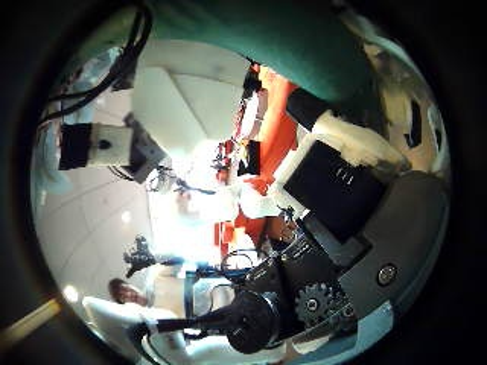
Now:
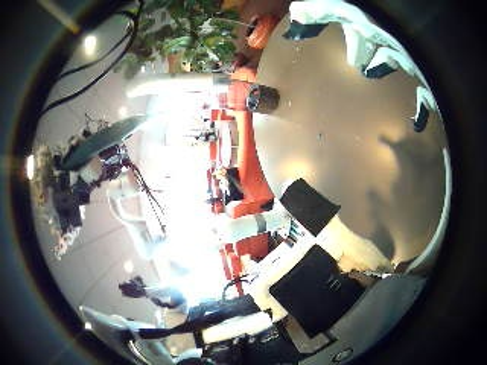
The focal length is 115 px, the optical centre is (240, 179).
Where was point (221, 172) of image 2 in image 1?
[243, 142]
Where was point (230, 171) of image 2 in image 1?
[252, 142]
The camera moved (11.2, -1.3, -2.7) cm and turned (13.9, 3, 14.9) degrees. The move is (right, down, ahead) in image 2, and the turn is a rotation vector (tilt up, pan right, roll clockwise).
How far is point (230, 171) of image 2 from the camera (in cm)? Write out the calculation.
Same point in image 1: (252, 142)
Lens distortion: small
Without the rotation = (252, 142) rotated by (-13.9, -3, -14.9) degrees = (240, 170)
Parallax in x = 240 - 230 = 10 px
Pixels from centre = 240 - 240 = 0 px
Depth = (focal length * move right - pixels from centre * move ahead) / parallax = (115 * 11.2 - 0 * (-2.7)) / 10 = (1288 - 0) / 10 = 1288 / 10 = 128.8 cm
